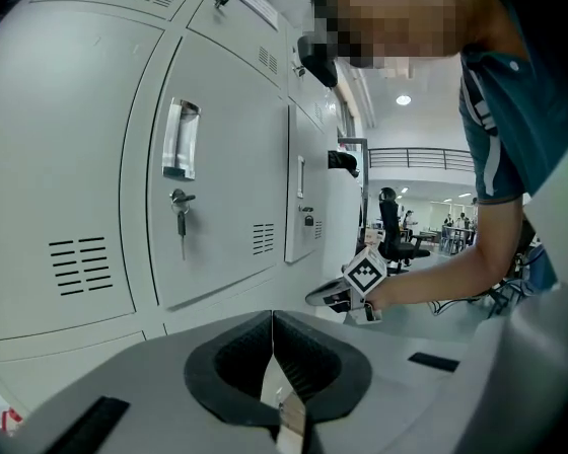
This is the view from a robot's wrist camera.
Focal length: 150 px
<question>Do you think the point at <393, 125> or the key @ <180, 205> is closer to the camera?</question>
<answer>The key @ <180, 205> is nearer.</answer>
<question>How much more depth does the point at <261, 228> have than the handle @ <182, 141>, in metres?</question>
<answer>Looks like 0.150 m.</answer>
<question>distance from the key @ <180, 205> to the handle @ <182, 141>, in metres?</question>
<answer>Around 0.086 m, point to point.</answer>
<question>Say how far the point at <134, 198> is from the point at <284, 201>. Measure in metres.</question>
<answer>About 0.304 m apart.</answer>
<question>What distance is the point at <308, 245> from the camera at, in metres?</question>
<answer>That's 0.501 m.</answer>
<question>What's the depth to the point at <267, 142>, in metres?</question>
<answer>Its depth is about 0.302 m.</answer>
<question>What's the camera's distance to the point at <134, 198>, in metres?</question>
<answer>0.128 m, roughly.</answer>
<question>Is the point at <247, 101> in excess of 0.1 m from the lens?</question>
<answer>yes</answer>
